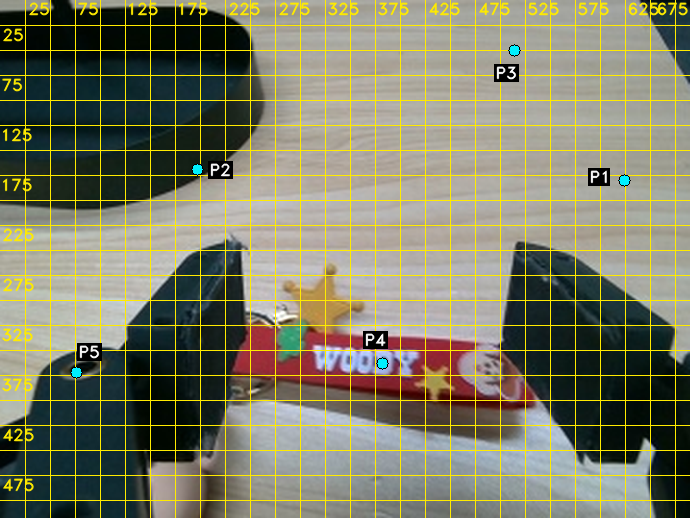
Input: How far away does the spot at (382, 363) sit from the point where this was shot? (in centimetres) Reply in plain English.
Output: The camera depth at the spot at (382, 363) is 14.2 centimetres.
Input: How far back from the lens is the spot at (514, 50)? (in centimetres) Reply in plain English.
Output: From the lens, the spot at (514, 50) is about 28.8 centimetres away.
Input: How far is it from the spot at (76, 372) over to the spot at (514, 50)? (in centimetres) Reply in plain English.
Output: The direct distance between the spot at (76, 372) and the spot at (514, 50) works out to 30.0 centimetres.
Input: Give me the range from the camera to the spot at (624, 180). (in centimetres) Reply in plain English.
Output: Measured from the camera, the spot at (624, 180) is 20.5 centimetres away.
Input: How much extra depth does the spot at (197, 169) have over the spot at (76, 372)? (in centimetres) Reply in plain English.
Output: From the viewpoint, the spot at (197, 169) is farther than the spot at (76, 372) by approximately 15.8 centimetres.
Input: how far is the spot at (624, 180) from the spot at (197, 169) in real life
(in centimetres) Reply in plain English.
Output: Going straight from the spot at (197, 169) to the spot at (624, 180) covers 19.5 centimetres.
